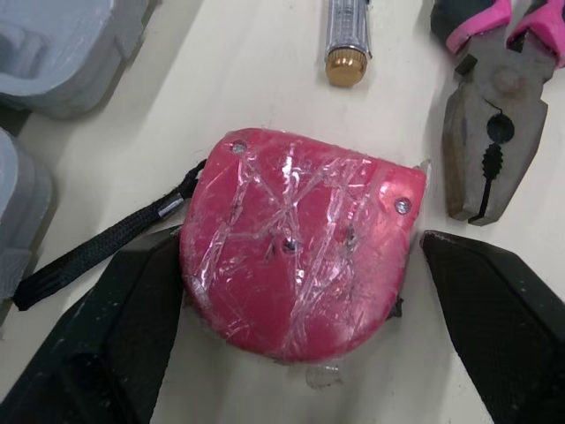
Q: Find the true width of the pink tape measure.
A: 5.6 cm
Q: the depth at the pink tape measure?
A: 8.1 cm
